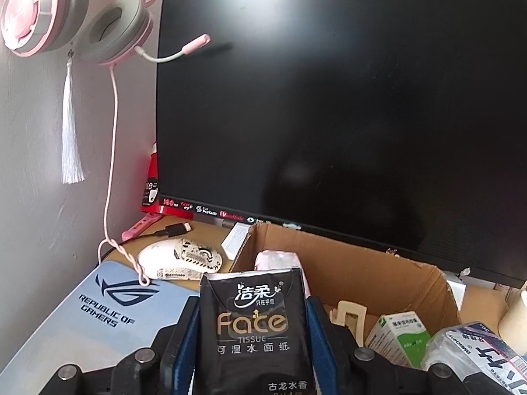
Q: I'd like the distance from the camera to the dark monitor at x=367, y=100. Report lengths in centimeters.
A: Depth: 21.7 cm.
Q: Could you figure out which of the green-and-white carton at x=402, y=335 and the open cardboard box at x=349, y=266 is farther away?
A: The more distant is the open cardboard box.
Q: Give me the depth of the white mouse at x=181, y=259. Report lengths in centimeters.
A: 34.2 cm or so.
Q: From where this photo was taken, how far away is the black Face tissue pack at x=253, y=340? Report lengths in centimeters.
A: 10.1 cm.
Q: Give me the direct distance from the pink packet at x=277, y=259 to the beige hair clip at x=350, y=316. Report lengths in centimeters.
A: About 13.4 cm.
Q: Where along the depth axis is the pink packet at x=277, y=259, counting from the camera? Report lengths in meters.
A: The pink packet at x=277, y=259 sits about 0.235 m away.
